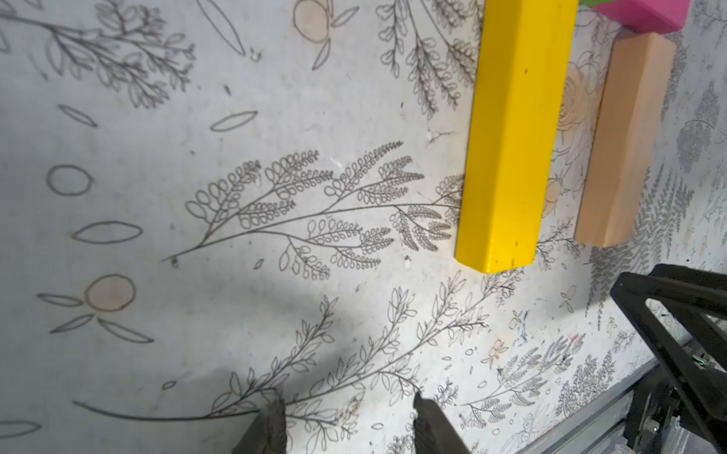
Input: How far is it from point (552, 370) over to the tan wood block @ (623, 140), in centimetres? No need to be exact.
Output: approx. 13 cm
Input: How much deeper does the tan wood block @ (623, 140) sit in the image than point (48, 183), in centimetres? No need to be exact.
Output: approx. 10 cm
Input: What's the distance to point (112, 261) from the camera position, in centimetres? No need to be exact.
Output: approx. 7 cm
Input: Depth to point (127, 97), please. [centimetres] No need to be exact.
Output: approx. 6 cm
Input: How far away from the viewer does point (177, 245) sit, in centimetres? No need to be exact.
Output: approx. 7 cm
